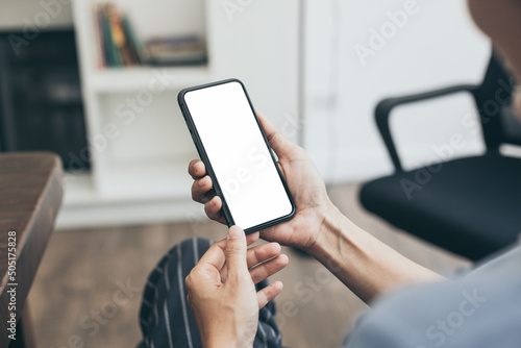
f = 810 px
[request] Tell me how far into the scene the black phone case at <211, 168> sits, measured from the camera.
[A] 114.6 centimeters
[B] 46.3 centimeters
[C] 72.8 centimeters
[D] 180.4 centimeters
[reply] C
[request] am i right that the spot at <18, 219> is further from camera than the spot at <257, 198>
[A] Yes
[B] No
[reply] B
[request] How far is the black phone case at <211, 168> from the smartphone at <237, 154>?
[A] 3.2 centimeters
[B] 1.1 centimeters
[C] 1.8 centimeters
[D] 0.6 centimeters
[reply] A
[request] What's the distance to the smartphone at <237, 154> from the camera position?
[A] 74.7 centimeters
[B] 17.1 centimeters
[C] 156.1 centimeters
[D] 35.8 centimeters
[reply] A
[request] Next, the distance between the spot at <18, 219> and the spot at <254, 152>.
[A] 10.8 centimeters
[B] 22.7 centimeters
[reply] B
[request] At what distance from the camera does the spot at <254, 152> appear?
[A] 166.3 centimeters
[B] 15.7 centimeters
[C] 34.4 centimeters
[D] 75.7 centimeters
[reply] D
